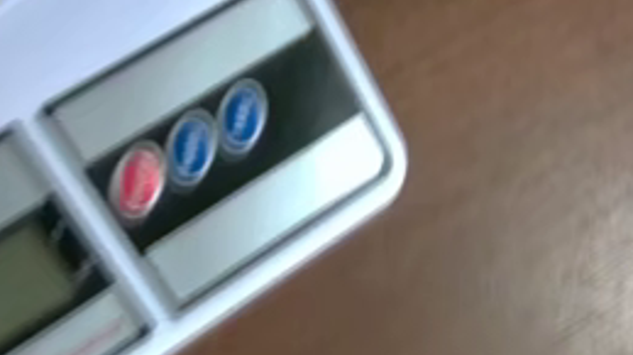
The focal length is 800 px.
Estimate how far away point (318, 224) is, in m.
0.202
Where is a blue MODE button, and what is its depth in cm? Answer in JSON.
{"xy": [243, 108], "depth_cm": 19.2}
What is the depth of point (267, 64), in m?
0.193
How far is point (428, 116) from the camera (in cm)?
22.7
